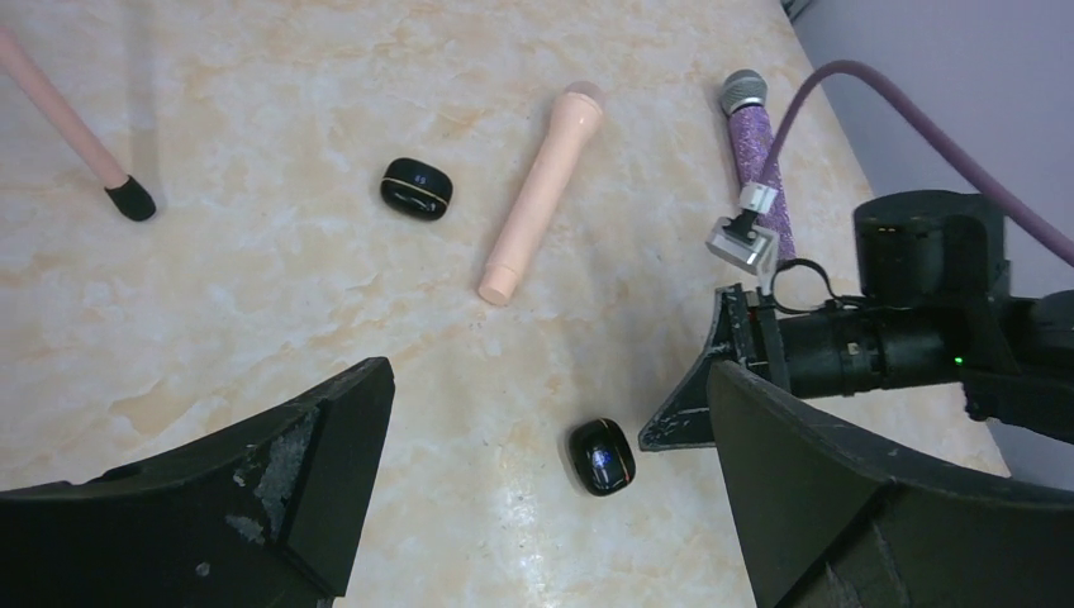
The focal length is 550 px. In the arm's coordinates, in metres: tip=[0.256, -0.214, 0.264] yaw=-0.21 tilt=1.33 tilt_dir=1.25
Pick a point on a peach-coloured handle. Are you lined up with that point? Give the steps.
Peach-coloured handle: pixel (50, 95)
Going straight down, the gripper lands at: (396, 483)
Gap right in the picture ≈ -0.215 m
Gap up in the picture ≈ 0.178 m
Picture right, in the arm's axes = (cos(yaw), sin(yaw)) = (cos(-0.21), sin(-0.21)) = (0.978, -0.208)
Picture up, in the arm's axes = (-sin(yaw), cos(yaw)) = (0.208, 0.978)
Move = gap right · picture right + gap up · picture up = -0.215 · (0.978, -0.208) + 0.178 · (0.208, 0.978) = (-0.173, 0.219) m
Goal = tip + move = (0.256, -0.214) + (-0.173, 0.219) = (0.083, 0.005) m
Distance to move = √((-0.173)² + 0.219²) = 0.279 m
Lined up (within 0.02 m)? 0.279 ≥ 0.02, so no
